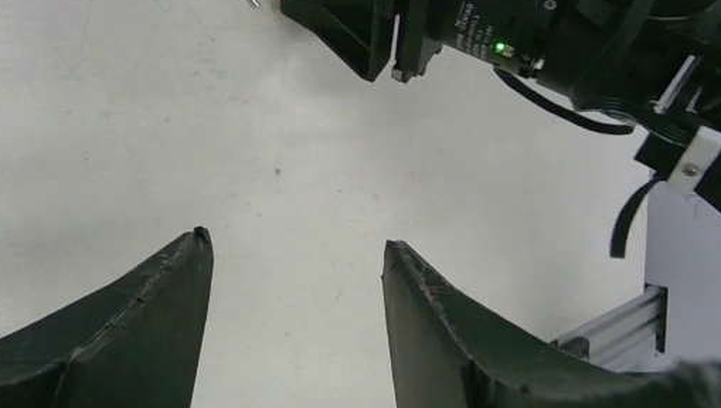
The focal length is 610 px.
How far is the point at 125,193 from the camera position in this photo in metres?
0.338

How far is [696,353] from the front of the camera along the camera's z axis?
0.844m

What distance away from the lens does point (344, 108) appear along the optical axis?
1.451 feet

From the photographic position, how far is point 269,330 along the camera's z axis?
1.382ft

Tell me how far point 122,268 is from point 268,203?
0.344ft

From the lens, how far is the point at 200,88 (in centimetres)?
36.2

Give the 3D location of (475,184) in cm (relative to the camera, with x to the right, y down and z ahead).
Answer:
(10.2, -1.8, 55.8)

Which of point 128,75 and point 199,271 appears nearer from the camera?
point 199,271

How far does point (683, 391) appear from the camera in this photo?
0.112ft

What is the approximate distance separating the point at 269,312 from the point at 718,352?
668mm

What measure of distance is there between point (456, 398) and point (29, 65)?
0.303 meters

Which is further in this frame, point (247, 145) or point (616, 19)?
point (247, 145)

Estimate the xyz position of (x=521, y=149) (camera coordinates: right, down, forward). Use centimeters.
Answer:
(15.4, -5.3, 60.1)

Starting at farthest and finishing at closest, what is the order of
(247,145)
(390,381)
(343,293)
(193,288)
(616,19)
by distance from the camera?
(390,381) → (343,293) → (247,145) → (616,19) → (193,288)

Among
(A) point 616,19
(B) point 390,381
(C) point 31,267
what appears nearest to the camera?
(A) point 616,19

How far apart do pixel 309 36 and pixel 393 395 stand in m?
0.298

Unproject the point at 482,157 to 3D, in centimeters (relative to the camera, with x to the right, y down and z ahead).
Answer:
(10.8, -4.2, 56.1)

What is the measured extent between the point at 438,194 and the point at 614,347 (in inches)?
15.72

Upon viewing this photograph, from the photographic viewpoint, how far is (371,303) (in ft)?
1.593

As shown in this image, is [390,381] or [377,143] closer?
[377,143]

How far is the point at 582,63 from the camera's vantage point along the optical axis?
0.922ft

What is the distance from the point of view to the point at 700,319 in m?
0.833

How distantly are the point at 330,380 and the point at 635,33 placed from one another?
1.059ft
